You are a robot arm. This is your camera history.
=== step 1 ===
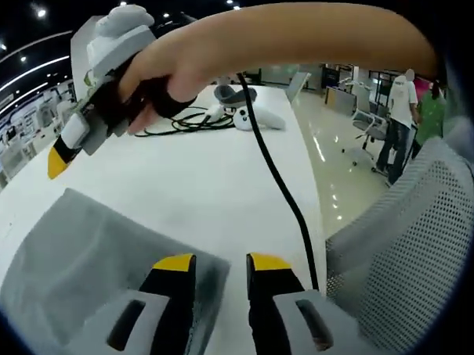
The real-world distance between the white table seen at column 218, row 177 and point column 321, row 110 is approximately 500.4 cm.
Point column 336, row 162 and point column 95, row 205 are 247.5 cm apart.
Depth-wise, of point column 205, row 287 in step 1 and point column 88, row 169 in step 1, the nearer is point column 205, row 287 in step 1.
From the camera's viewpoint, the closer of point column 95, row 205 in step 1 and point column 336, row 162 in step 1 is point column 95, row 205 in step 1.
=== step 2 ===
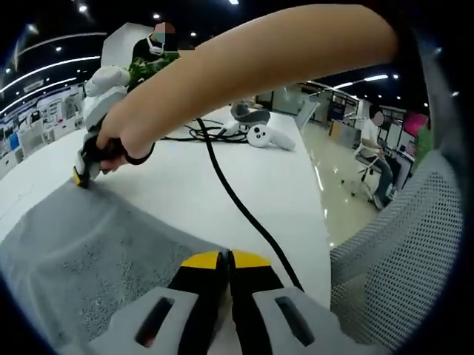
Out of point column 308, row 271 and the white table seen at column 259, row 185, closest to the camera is point column 308, row 271.
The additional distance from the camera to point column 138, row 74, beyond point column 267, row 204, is 14.3 cm.
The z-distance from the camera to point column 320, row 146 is 365.2 cm.
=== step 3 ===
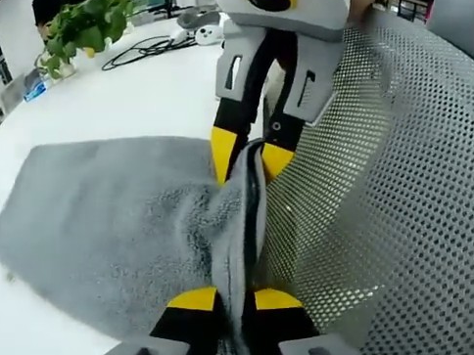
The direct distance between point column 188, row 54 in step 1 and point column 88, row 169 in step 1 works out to 34.5 cm.
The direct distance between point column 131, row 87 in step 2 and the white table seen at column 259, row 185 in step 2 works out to 49.8 cm.
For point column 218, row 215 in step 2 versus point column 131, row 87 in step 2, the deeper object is point column 131, row 87 in step 2.
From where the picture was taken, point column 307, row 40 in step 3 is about 11.3 cm away.
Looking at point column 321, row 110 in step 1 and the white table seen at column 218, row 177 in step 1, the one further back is point column 321, row 110 in step 1.
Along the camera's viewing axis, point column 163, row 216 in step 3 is 14.9 cm out.
